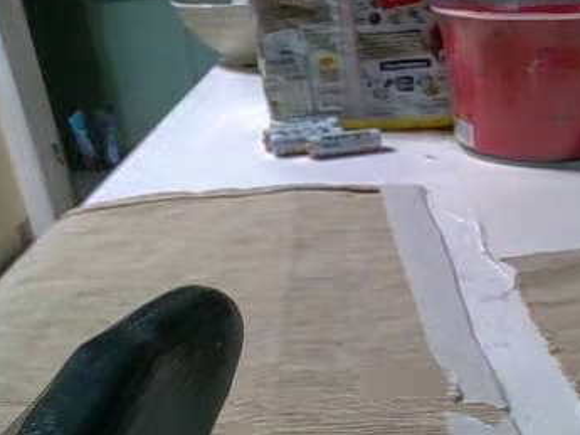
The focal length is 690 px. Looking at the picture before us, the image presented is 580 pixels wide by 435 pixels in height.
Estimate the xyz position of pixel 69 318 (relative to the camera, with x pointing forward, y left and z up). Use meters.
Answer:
(0.270, 0.082, -0.039)

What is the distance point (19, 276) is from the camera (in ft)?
1.02

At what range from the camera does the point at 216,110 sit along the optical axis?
565 mm

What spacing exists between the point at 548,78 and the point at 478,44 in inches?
1.68

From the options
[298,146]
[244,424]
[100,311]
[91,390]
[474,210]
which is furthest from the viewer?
[298,146]

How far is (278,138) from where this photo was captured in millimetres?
440

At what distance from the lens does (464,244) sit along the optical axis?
0.967 feet

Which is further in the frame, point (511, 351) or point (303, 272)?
point (303, 272)

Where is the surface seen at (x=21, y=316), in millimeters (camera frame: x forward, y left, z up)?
(276, 102, -39)

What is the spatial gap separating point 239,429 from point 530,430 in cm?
8.3

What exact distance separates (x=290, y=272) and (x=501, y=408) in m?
0.12

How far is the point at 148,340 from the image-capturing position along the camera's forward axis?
0.263ft

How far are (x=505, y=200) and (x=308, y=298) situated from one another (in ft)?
0.44

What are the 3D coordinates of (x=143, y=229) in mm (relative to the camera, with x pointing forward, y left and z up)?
(347, 70, -6)

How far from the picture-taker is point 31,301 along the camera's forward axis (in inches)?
11.32

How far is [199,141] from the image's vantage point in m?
0.48

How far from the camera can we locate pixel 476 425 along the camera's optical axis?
7.24 inches

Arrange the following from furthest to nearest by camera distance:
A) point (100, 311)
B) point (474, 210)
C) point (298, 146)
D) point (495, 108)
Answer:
point (298, 146)
point (495, 108)
point (474, 210)
point (100, 311)

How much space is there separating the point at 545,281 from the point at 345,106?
0.25m

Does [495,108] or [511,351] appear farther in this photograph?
[495,108]

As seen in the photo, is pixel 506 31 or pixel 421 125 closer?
pixel 506 31

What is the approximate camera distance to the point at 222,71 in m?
0.71

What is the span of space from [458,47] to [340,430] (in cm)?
26.1
